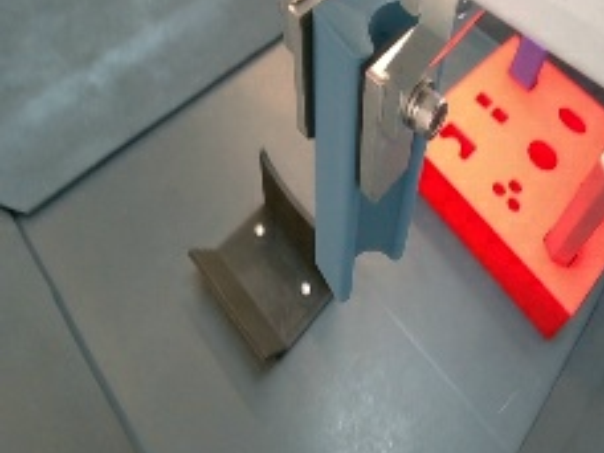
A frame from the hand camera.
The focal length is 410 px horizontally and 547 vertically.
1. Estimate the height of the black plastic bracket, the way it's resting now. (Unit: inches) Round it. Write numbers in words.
Two inches.
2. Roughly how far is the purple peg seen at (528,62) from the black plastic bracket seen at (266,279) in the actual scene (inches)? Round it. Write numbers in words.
Fifteen inches.
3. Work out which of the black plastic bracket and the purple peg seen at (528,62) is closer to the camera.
The black plastic bracket.
